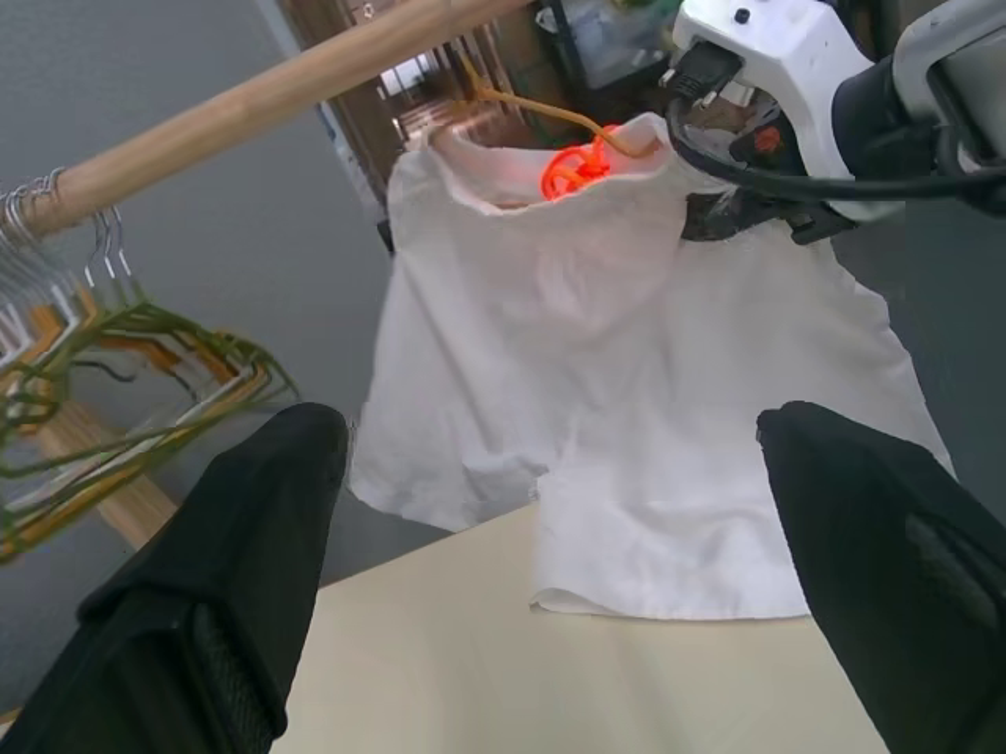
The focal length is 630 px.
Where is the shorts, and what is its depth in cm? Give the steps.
Position in the image: (629, 393)
Opposite edges: (380, 331), (926, 405)
Apparent size = √((926 - 380)² + (405 - 331)²) = 551 px
Real size ≈ 35.2 cm
Distance from the camera = focal length · real size / apparent size = 630 · 35.2 / 551 = 40.2 cm
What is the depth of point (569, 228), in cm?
39.7
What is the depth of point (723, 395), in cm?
39.9
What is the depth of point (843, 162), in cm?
24.3
